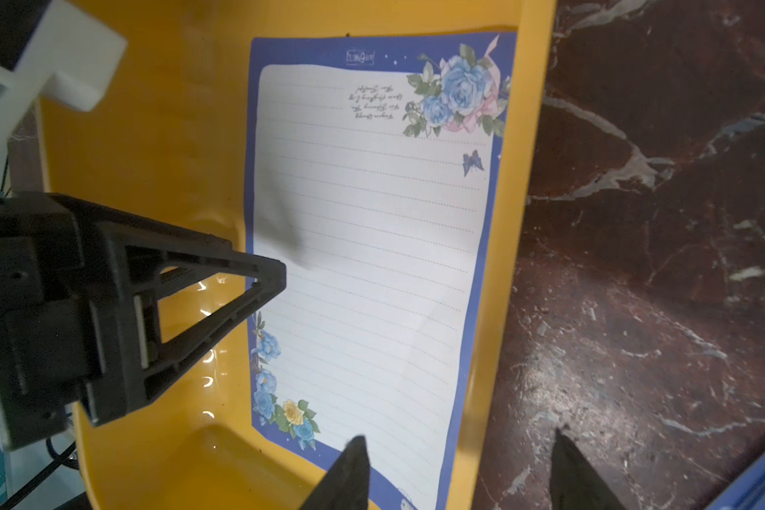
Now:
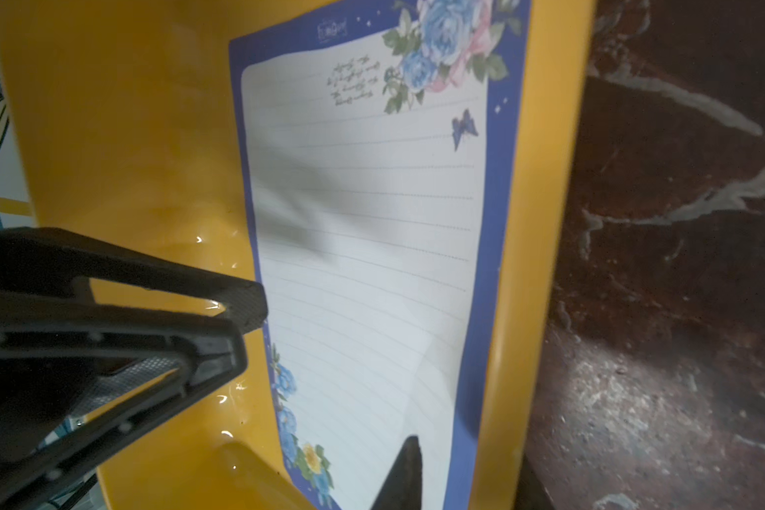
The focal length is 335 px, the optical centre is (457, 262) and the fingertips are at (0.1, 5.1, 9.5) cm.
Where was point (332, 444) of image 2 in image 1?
[318, 396]
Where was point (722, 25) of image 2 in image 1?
[599, 67]
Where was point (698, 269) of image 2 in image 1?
[592, 231]
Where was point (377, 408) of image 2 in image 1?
[376, 360]
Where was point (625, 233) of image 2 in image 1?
[545, 206]
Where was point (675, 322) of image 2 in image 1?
[580, 270]
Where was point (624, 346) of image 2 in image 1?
[547, 291]
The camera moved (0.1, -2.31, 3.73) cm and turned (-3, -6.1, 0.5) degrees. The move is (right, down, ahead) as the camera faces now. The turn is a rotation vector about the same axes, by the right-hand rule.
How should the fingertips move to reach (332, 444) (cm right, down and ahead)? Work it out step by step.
Same point in image 1: (318, 396)
Lens distortion: small
Corrected for the turn = (318, 396) rotated by (3, 6.1, -0.5) degrees = (361, 373)
Disparity in y = 373 - 444 = -71 px
Pixels from centre = 373 - 262 = 111 px
Depth = (focal length * move down - pixels from centre * move ahead) / disparity = (335 * (-2.31) - 111 * 3.73) / (-71) = (-773.85 - 414.03) / (-71) = -1187.88 / (-71) = 16.7 cm
Right of the camera: about -6.3 cm
Down from the camera: about 8.4 cm
From the fingertips = (right, down, depth) - fingertips = (-6.3, 8.4, 16.7) - (0.1, 5.1, 9.5) = (-6.4, 3.3, 7.2) cm
Between the fingers? no
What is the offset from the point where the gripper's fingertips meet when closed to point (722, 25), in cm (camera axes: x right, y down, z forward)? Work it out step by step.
Same point in image 1: (599, 67)
Lens distortion: small
Corrected for the turn = (599, 67) rotated by (3, 6.1, -0.5) degrees = (647, 30)
Disparity in x = 647 - 722 = -75 px
Pixels from centre = 647 - 457 = 190 px
Depth = (focal length * move right - pixels from centre * move ahead) / disparity = (335 * 0.1 - 190 * 3.73) / (-75) = (33.5 - 708.7) / (-75) = -675.2 / (-75) = 9.0 cm
Right of the camera: about 7.2 cm
Down from the camera: about -6.0 cm
From the fingertips = (right, down, depth) - fingertips = (7.2, -6.0, 9.0) - (0.1, 5.1, 9.5) = (7.1, -11.1, -0.5) cm
Between the fingers? no
